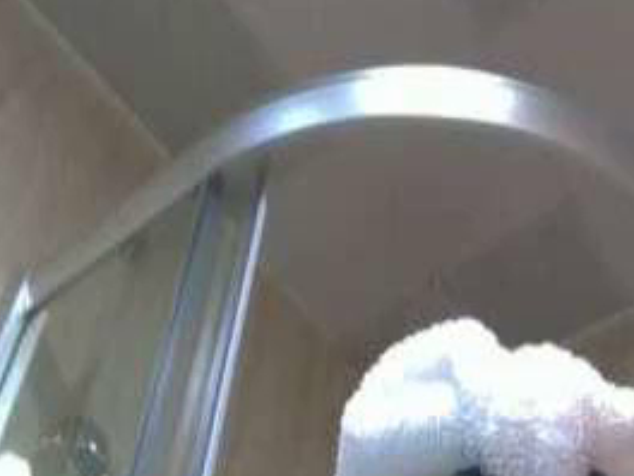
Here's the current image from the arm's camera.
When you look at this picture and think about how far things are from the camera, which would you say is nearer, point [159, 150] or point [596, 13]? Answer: Pretty sure it's point [596, 13].
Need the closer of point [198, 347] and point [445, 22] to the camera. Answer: Point [198, 347] is closest.
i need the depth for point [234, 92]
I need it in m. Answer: Point [234, 92] sits about 1.42 meters away.
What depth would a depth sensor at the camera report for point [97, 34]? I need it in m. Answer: Approximately 1.43 meters.
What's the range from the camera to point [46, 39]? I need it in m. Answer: 1.47 meters from the camera.
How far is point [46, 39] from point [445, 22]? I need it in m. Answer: About 0.70 meters.
